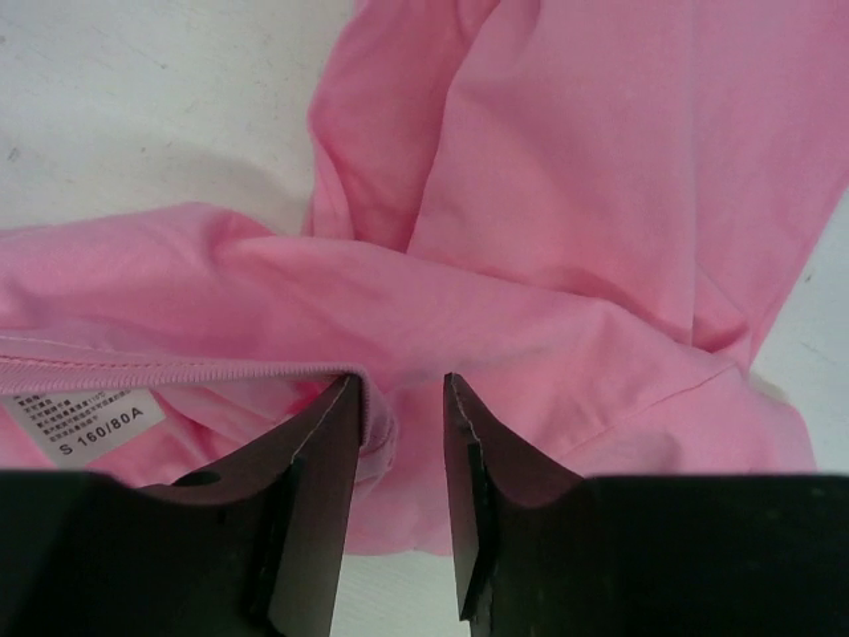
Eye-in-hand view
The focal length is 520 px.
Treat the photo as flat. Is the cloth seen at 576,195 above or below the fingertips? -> Above.
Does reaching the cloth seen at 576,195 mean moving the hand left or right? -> Right.
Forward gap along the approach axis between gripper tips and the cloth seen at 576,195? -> Approx. 69mm.
